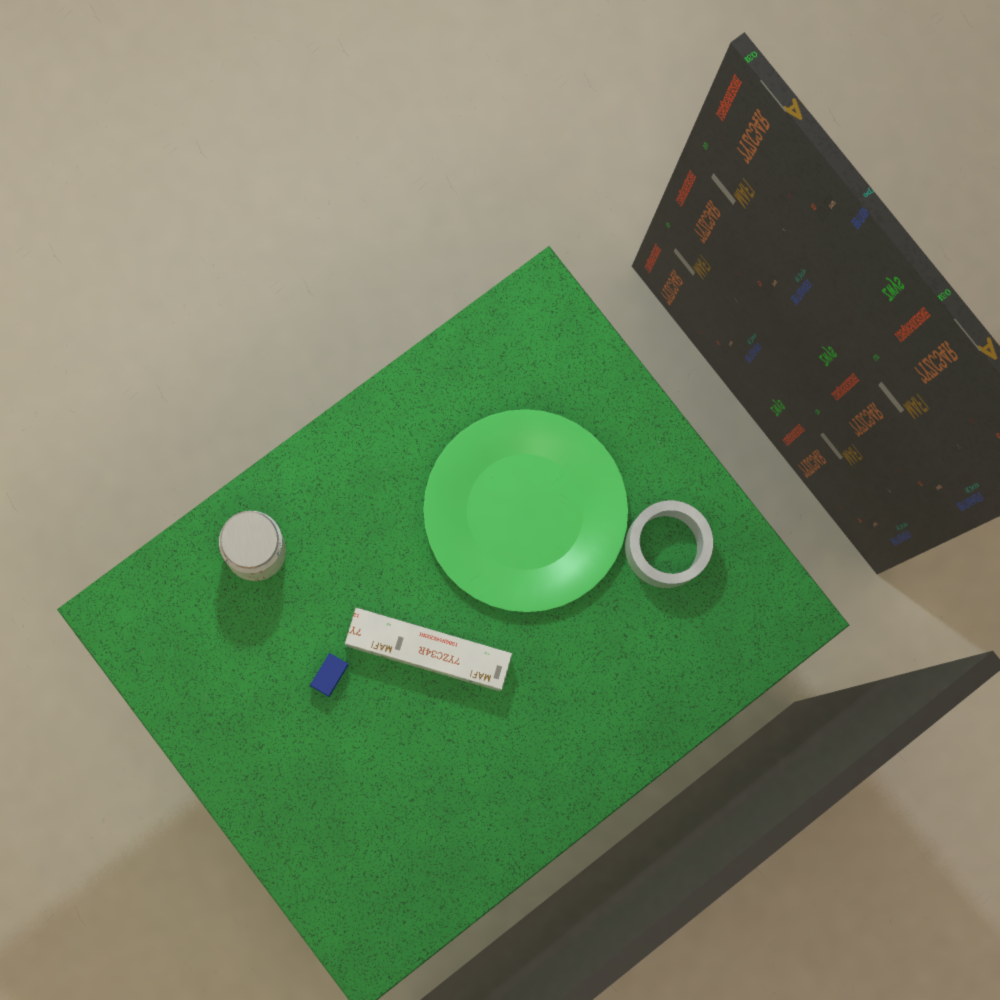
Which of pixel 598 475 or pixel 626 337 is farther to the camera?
pixel 626 337

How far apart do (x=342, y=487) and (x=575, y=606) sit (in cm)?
31.4

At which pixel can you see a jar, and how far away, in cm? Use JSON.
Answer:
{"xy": [252, 545], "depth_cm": 223.7}

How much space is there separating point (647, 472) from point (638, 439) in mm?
42

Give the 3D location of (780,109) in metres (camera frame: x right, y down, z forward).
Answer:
(0.310, -0.432, 2.172)

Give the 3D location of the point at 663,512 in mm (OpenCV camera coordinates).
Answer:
(195, 15, 2340)

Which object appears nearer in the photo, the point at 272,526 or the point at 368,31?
the point at 272,526

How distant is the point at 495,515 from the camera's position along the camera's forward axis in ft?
7.740

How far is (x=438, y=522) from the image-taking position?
2343 millimetres

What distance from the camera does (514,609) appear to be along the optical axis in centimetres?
232.8

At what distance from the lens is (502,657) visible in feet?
7.545

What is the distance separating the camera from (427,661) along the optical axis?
2294mm

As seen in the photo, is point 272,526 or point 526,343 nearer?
point 272,526

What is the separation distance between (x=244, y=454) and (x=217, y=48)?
651 millimetres

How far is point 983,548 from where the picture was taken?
303.2 centimetres

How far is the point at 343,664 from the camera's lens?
2.301 meters

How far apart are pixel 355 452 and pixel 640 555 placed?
36.5 cm

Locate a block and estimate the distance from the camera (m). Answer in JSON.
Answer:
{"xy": [329, 675], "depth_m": 2.298}

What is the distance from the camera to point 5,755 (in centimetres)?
290.4
